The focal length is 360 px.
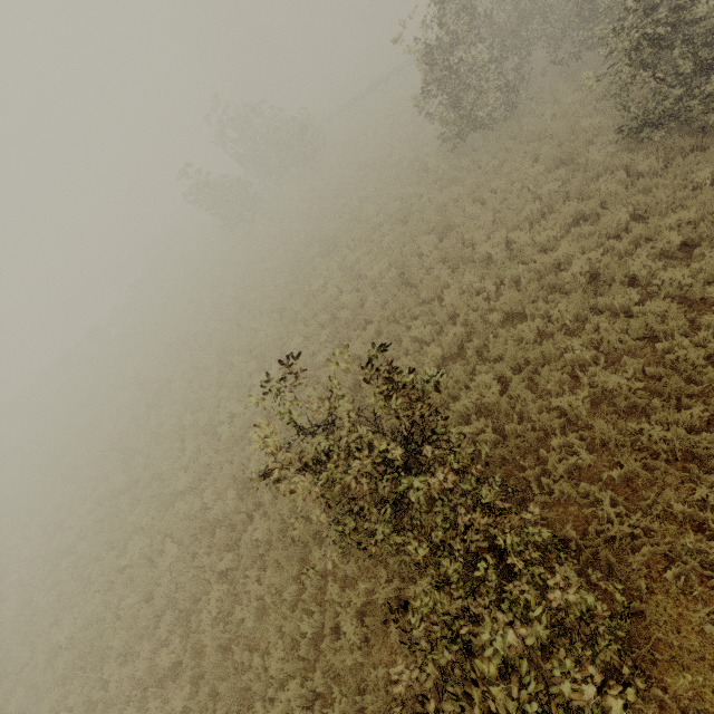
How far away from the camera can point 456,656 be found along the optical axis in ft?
9.23

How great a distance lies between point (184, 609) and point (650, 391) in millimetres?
11515

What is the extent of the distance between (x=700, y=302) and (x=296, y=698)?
34.1ft

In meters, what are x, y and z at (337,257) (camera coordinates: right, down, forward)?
(-0.89, -4.53, 16.20)

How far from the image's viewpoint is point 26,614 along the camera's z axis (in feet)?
41.2

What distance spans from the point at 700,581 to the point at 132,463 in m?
17.6

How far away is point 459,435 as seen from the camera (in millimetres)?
5020

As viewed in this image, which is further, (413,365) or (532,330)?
(413,365)

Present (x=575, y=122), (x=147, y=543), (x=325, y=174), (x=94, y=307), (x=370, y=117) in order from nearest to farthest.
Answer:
(x=147, y=543) < (x=575, y=122) < (x=325, y=174) < (x=370, y=117) < (x=94, y=307)

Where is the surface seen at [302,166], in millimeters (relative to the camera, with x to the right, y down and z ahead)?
(-4362, -15335, 28781)

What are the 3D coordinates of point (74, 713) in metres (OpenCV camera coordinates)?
(-7.18, 9.05, 9.06)

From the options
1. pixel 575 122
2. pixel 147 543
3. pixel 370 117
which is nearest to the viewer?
pixel 147 543

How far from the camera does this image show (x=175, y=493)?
39.7 feet

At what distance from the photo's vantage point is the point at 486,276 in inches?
391

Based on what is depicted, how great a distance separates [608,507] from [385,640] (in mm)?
4424

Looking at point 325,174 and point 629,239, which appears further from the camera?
point 325,174

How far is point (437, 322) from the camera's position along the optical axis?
1045 cm

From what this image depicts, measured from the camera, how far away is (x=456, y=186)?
13.7 m

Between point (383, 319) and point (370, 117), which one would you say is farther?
point (370, 117)

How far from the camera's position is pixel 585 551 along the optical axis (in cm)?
540

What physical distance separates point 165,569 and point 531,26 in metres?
22.5

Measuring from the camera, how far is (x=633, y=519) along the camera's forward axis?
5.50 meters
